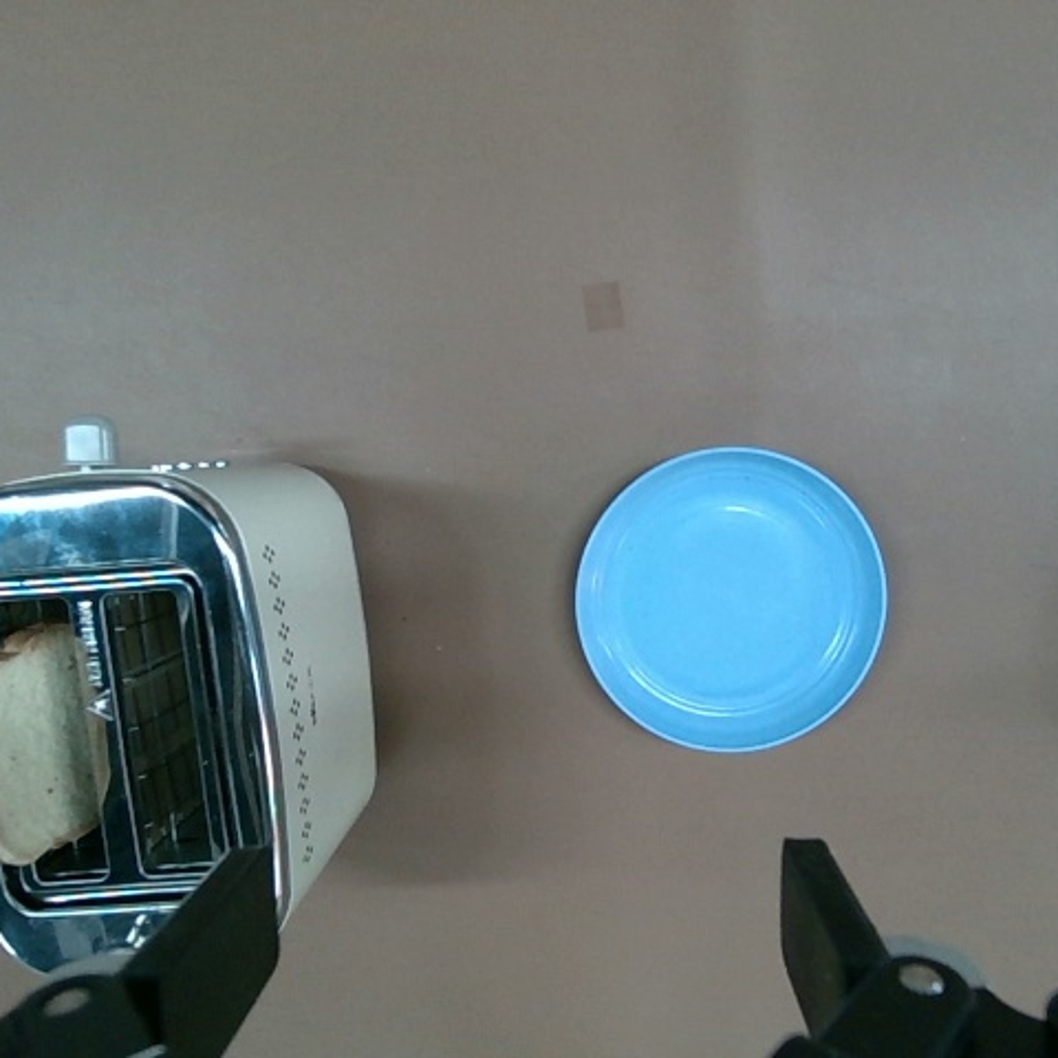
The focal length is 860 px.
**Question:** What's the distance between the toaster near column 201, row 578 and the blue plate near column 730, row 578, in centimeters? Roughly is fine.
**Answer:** 32 cm

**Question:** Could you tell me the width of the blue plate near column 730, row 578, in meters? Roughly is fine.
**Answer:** 0.20 m

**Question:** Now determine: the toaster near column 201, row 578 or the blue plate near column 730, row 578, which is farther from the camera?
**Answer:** the blue plate

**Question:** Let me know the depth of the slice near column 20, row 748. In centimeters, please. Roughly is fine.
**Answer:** 38 cm

